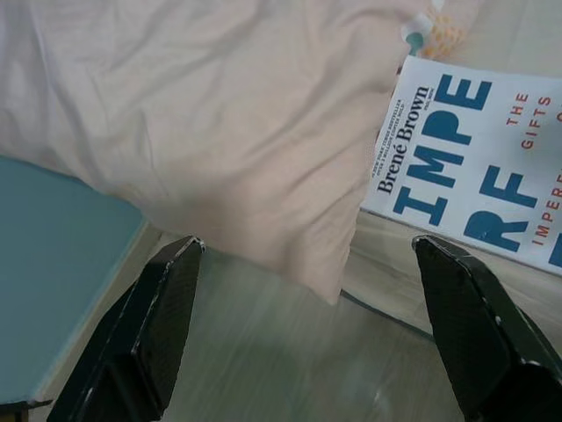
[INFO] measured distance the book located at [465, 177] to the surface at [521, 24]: 199 mm
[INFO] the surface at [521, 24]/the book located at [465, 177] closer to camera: the book located at [465, 177]
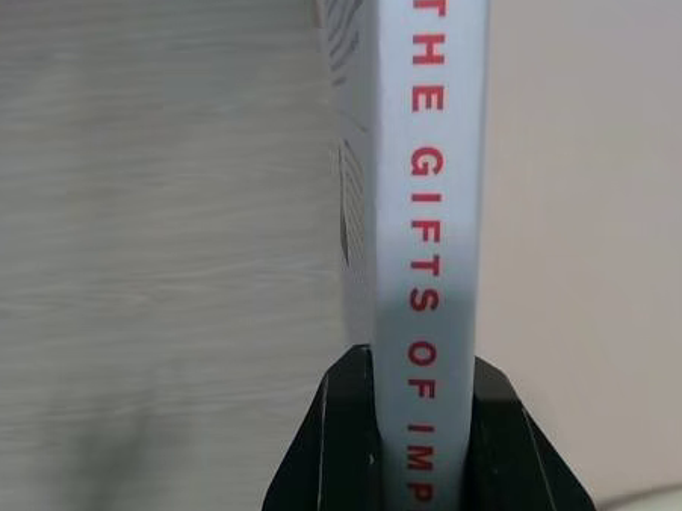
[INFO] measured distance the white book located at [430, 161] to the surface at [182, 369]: 803 mm
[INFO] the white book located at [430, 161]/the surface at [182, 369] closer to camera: the white book located at [430, 161]
